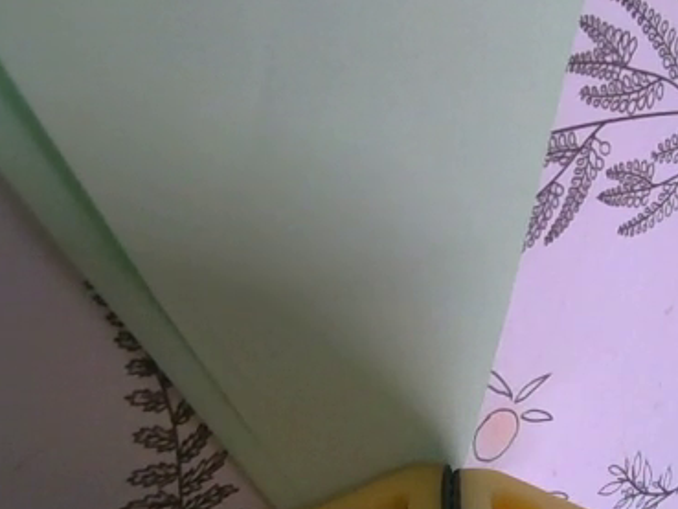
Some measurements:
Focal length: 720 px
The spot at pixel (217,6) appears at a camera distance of 6.6 cm.
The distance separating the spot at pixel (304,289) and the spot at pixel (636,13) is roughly 6.1 cm.
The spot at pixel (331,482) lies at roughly 8.6 cm from the camera.
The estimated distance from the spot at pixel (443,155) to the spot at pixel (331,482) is 4.1 cm.
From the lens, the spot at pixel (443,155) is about 8.4 cm away.
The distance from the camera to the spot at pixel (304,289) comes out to 7.8 cm.
